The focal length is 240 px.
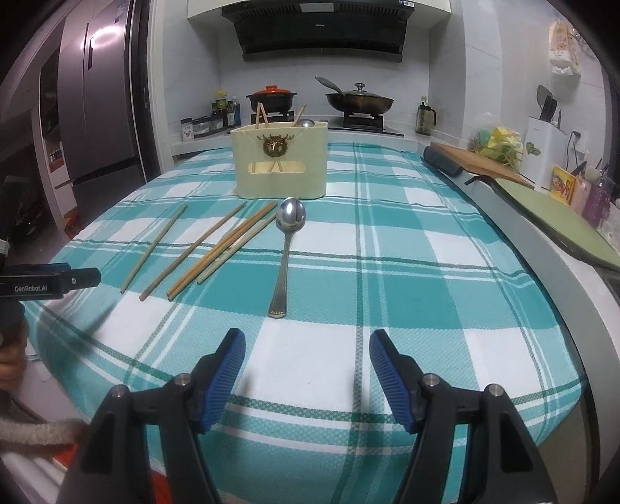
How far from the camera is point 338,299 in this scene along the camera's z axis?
0.212m

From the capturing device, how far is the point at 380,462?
101 mm

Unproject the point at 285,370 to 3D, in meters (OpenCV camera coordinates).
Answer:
(-0.014, 0.072, 0.155)

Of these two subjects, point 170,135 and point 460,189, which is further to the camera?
point 170,135

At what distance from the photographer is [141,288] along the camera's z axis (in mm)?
221

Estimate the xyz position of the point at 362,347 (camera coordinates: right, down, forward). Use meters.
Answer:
(0.043, 0.060, 0.170)

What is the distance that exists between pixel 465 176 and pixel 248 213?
451 millimetres

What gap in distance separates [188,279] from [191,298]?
0.028 meters

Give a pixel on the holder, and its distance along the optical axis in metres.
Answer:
(279, 163), 0.357 metres

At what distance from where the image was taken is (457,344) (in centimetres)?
16.3

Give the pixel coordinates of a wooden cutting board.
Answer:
[477,163]

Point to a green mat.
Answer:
(562, 217)

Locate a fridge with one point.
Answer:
(97, 116)

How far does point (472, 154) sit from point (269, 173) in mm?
618

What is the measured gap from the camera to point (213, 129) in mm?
993

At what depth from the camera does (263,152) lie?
1.133ft

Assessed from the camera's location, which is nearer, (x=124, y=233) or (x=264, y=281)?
(x=264, y=281)

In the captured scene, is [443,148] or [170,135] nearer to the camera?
[443,148]

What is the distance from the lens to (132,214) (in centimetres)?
39.3

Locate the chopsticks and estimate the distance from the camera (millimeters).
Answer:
(188, 252), 269 millimeters

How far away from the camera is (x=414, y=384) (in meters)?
0.072

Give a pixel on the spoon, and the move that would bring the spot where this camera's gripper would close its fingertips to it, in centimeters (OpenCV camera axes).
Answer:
(287,256), offset (-2.2, -4.9, 13.6)

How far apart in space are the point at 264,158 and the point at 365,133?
0.617 metres
